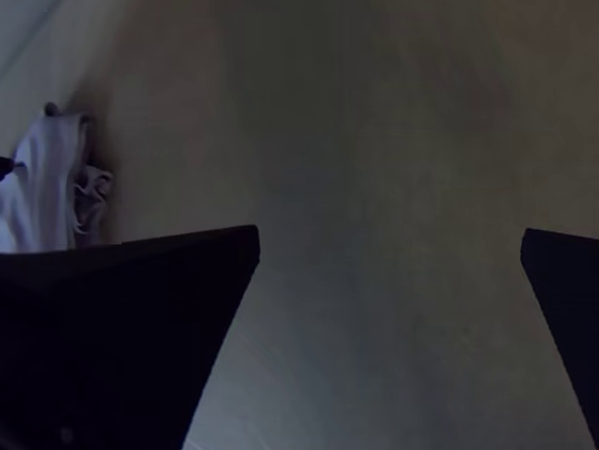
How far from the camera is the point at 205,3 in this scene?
299mm

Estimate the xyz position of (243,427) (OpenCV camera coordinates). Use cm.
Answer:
(-4.7, 15.1, 28.3)

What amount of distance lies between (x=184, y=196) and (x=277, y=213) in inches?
3.34

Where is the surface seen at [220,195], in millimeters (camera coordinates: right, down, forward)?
(-54, -19, 284)

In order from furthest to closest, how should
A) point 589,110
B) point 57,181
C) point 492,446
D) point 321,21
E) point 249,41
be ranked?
point 57,181, point 249,41, point 321,21, point 492,446, point 589,110

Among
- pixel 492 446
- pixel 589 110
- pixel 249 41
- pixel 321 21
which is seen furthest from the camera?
pixel 249 41

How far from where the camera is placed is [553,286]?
0.276 ft

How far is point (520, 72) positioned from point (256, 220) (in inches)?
7.10

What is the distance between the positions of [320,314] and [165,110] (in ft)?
0.65

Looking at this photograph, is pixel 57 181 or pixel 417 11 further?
pixel 57 181

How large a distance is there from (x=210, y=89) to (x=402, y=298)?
7.68 inches

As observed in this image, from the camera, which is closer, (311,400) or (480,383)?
(480,383)

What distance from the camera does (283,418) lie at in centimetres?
26.4

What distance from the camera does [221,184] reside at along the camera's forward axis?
28.3 centimetres

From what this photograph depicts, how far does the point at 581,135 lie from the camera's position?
170 mm

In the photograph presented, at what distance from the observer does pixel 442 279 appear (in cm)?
20.9

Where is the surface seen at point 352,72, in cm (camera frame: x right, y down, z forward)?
(3.0, -8.9, 23.3)

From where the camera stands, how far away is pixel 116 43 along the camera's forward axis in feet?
1.19

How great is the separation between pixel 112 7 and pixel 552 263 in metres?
0.46

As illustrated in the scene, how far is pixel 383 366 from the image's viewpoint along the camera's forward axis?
228 millimetres

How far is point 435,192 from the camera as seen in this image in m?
0.21

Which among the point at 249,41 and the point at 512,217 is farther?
the point at 249,41

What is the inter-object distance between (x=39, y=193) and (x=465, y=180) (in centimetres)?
38.6
